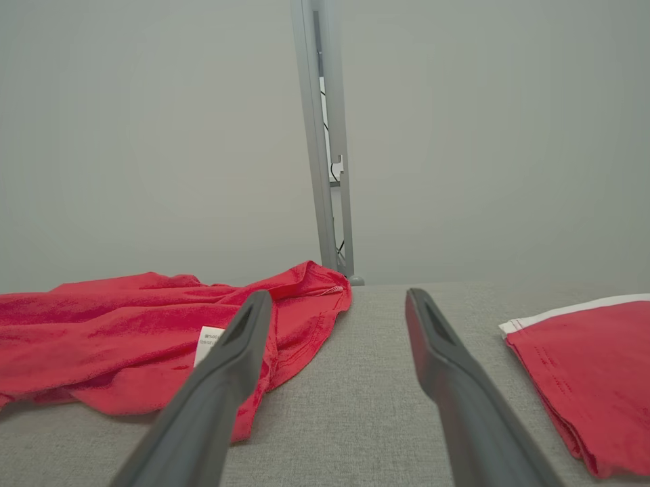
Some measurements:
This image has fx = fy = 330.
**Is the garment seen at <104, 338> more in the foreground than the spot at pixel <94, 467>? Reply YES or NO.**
NO

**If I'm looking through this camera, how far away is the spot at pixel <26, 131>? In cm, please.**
65.5 cm

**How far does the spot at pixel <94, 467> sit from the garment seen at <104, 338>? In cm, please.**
11.6 cm

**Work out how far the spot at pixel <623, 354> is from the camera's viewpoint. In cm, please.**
21.2 cm

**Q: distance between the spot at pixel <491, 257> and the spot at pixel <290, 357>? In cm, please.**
56.5 cm

